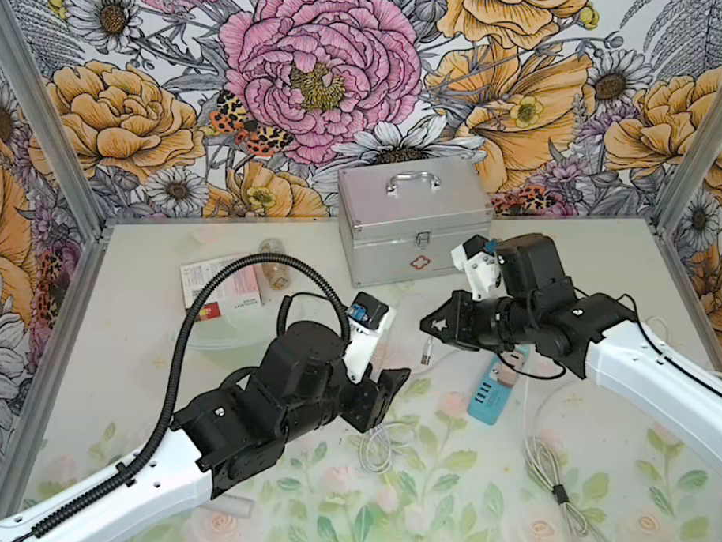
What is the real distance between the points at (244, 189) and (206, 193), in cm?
7.9
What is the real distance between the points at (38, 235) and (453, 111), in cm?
77.5
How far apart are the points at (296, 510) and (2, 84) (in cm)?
81.0
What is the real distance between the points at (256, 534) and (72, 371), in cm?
43.8
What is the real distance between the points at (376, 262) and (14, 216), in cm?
61.4
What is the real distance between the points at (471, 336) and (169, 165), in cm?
72.6
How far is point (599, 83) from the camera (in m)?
1.040
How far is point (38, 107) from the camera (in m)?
1.035
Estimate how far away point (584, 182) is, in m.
1.213
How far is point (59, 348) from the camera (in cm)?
108.6
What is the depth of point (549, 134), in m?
1.119
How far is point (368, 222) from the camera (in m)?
1.015
